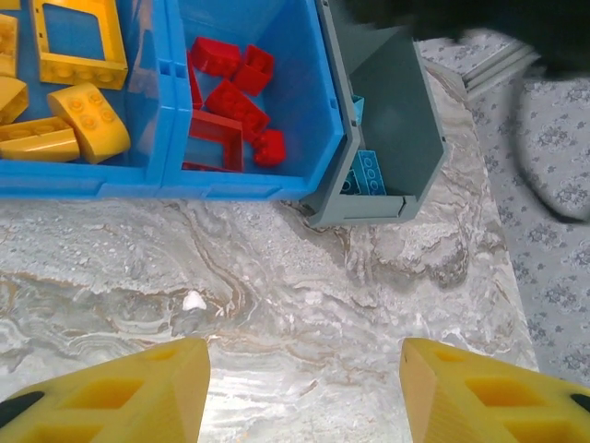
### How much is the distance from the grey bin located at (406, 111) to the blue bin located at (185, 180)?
12 in

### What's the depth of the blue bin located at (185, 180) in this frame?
12 in

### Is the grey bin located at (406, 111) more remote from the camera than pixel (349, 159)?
yes

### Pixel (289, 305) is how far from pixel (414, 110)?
11 in

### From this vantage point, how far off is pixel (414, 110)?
17 in

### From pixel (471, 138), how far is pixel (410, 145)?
13 in

